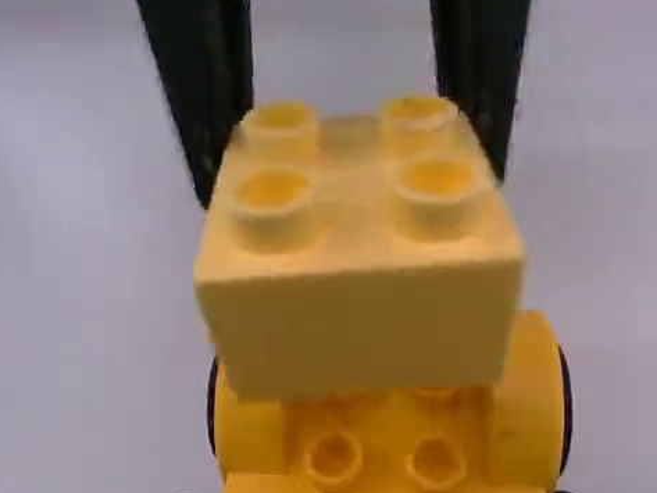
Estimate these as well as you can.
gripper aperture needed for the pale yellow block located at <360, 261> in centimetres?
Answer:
3 cm.
